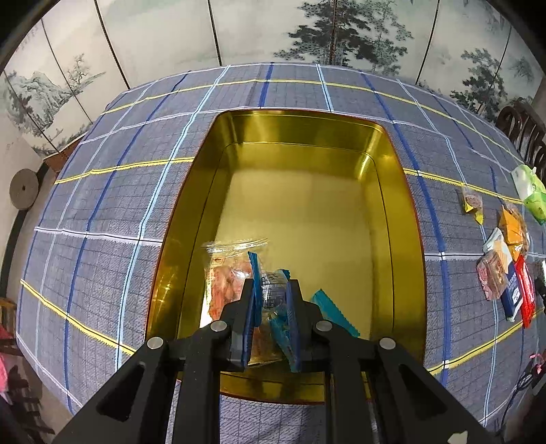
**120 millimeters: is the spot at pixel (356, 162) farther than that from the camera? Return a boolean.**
True

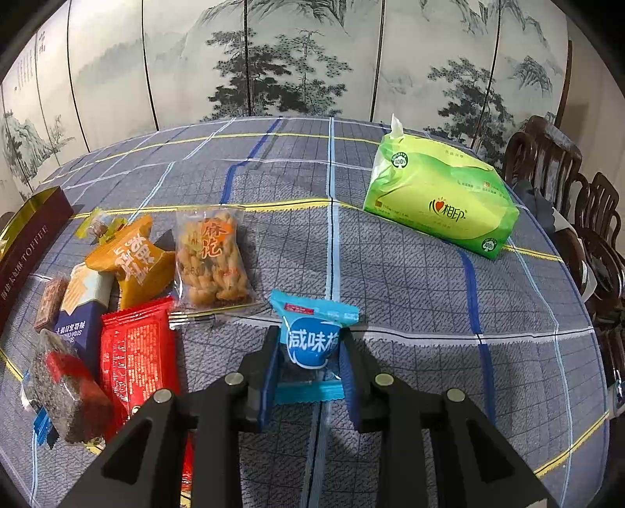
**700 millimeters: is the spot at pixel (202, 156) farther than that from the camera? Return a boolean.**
False

